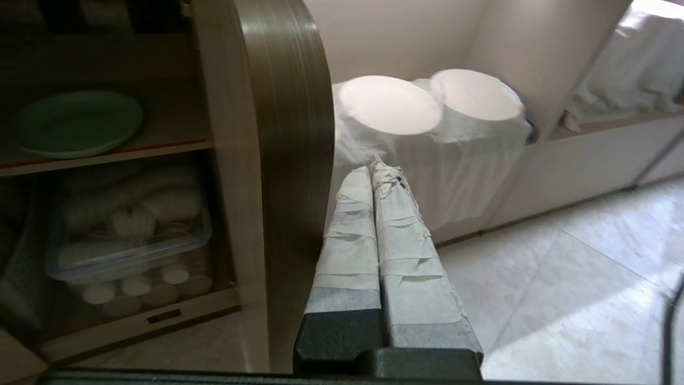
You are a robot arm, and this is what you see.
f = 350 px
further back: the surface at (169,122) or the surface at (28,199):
the surface at (28,199)
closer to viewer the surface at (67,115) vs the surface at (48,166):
the surface at (48,166)
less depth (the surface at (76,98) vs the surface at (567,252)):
the surface at (76,98)
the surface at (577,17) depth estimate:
0.786 m
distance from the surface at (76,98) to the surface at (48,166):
0.180 m
